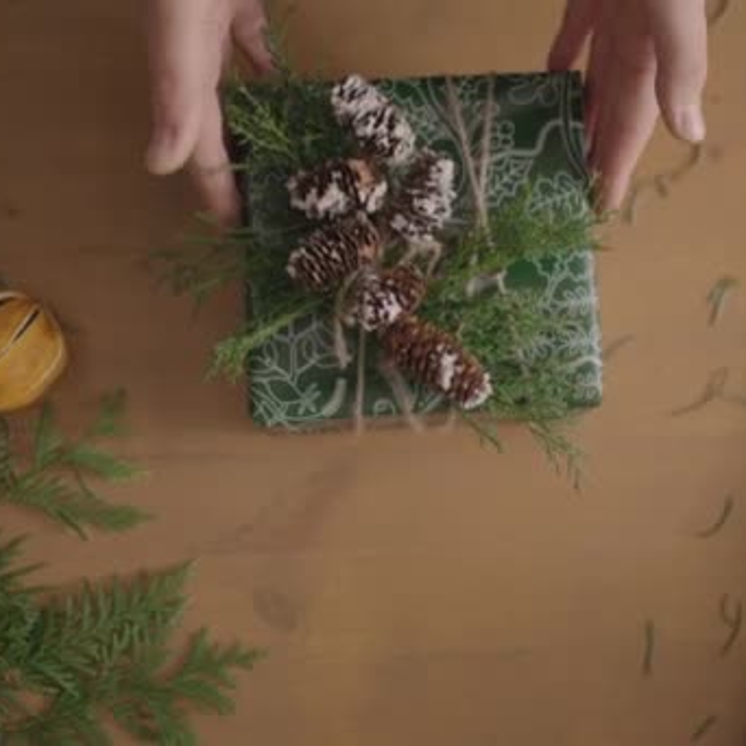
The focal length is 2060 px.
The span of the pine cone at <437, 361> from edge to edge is 2.4cm.
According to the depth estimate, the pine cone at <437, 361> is 88.0cm from the camera.
